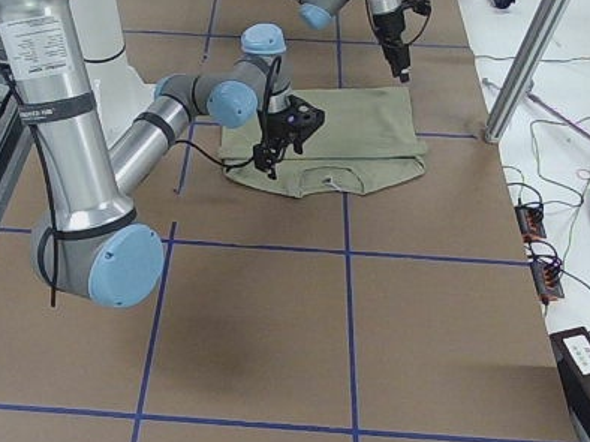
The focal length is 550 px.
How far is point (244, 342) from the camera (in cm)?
110.6
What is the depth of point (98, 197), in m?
0.706
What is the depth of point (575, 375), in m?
1.105
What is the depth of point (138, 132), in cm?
94.0
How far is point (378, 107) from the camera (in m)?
1.488
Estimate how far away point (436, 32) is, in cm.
172.0
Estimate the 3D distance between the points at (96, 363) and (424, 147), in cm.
93.8
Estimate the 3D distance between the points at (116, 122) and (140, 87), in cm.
11.0
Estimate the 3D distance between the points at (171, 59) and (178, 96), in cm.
72.1
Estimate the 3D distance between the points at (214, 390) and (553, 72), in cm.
153.4
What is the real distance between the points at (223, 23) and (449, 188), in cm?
89.9
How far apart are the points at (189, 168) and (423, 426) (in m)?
0.801
